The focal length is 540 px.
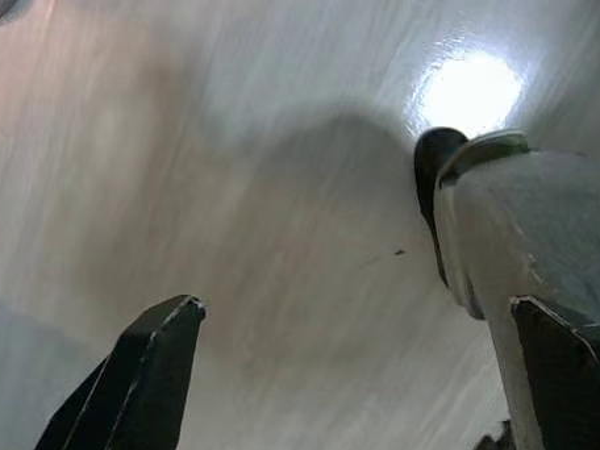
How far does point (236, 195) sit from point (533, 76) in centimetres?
34.4

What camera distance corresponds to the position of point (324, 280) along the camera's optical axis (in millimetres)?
632

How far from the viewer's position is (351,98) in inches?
22.60

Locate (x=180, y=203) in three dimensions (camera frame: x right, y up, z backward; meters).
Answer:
(-0.135, 0.025, -0.622)

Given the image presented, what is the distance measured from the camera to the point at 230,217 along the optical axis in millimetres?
621

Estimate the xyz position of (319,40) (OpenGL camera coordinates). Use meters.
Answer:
(0.021, 0.194, -0.562)

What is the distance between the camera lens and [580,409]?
82mm

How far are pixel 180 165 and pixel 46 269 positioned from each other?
0.219 m

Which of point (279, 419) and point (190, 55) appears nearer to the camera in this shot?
point (190, 55)

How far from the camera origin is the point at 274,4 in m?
0.558

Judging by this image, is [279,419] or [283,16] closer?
[283,16]

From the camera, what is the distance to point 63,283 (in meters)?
0.667

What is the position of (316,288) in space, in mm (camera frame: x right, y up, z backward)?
(21, -75, -636)

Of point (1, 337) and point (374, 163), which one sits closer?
point (374, 163)

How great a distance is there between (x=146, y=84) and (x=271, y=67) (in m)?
0.138

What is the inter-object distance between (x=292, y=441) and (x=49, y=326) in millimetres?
343

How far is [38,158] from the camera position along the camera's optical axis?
62.7 centimetres

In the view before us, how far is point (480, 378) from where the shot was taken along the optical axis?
0.644 m

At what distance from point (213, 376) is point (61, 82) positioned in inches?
15.34

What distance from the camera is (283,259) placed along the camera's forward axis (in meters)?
0.629

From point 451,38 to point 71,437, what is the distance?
558 millimetres
